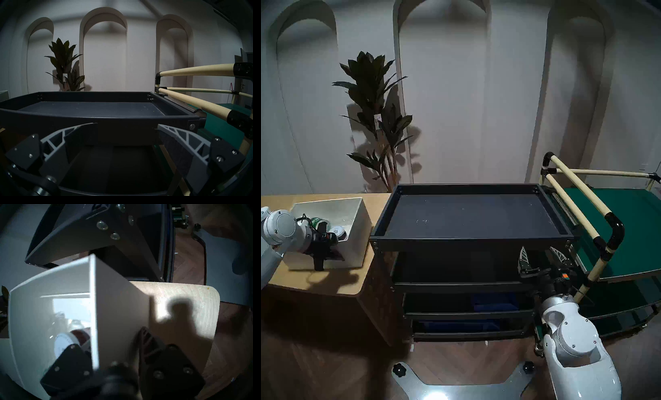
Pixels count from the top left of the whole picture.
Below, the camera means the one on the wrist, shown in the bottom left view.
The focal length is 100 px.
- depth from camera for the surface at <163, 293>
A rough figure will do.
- It's 16 centimetres away.
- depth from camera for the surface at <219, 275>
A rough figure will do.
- It's 59 centimetres away.
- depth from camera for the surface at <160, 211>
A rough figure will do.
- It's 29 centimetres away.
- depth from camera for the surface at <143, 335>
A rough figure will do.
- It's 10 centimetres away.
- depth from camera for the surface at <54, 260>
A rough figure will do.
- It's 21 centimetres away.
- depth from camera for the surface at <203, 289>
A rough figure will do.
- It's 13 centimetres away.
